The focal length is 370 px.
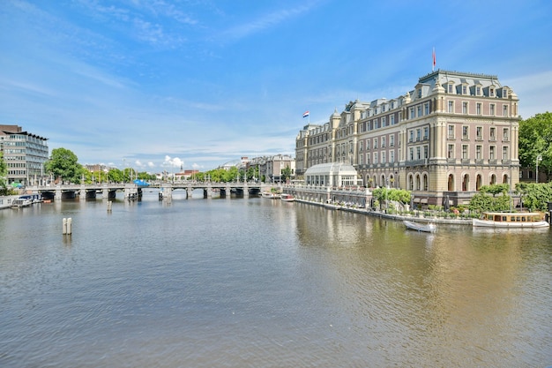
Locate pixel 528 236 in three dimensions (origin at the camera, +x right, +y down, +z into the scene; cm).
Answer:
(3480, 729, 5059)

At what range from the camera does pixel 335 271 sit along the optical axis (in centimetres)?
3497

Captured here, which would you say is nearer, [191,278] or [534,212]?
[191,278]

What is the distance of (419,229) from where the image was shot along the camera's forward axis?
185ft

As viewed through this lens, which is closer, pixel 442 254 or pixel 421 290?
pixel 421 290

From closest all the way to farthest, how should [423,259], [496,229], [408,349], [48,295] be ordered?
[408,349] < [48,295] < [423,259] < [496,229]

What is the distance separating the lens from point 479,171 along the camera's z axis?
3123 inches

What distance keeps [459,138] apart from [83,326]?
78019 millimetres

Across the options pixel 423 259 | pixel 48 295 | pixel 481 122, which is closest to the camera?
pixel 48 295

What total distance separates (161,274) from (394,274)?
70.5ft

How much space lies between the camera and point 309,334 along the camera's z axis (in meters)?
21.8

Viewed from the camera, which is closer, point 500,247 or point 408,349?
point 408,349

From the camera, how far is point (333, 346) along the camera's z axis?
20422 mm

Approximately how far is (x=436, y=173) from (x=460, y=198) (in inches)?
278

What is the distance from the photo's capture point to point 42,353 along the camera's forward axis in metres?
19.8

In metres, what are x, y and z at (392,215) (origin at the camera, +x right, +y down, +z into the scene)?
(22.45, 6.10, 70.56)

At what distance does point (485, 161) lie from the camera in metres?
79.3

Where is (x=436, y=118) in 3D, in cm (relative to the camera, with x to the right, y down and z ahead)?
(3376, -1369, 7706)

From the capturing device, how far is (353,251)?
43.8 meters

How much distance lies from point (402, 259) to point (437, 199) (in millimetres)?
41849

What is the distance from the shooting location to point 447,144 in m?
77.9

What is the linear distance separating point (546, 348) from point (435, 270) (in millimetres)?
14992

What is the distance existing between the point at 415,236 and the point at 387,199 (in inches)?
1005
